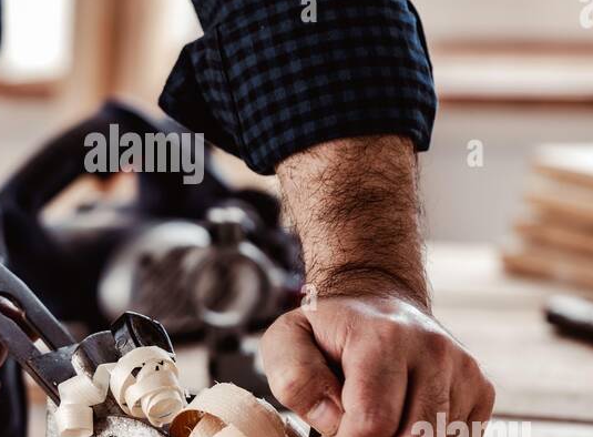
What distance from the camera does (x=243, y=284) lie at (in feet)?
4.75

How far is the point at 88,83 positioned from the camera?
276cm

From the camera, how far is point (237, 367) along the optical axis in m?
1.29

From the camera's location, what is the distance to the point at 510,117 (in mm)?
2727

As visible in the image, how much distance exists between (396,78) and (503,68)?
6.65 ft

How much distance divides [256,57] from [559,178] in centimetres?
113

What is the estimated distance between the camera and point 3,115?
305 cm

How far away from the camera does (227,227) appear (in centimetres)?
145

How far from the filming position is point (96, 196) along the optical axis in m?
2.43

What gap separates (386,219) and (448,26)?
2197mm

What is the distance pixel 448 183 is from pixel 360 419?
2077 millimetres

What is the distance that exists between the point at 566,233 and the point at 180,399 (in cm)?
121

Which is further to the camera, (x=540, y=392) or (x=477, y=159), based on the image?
(x=477, y=159)

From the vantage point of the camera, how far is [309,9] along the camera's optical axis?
870mm

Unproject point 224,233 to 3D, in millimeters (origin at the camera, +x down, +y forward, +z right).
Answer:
(15, 1450, -72)

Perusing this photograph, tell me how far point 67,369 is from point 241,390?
10 cm

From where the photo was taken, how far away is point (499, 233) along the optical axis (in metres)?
2.75

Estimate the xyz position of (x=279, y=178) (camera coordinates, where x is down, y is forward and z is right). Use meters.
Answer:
(-0.03, 0.90, -0.01)

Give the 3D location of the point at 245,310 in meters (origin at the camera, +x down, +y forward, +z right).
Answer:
(0.09, 1.44, -0.05)
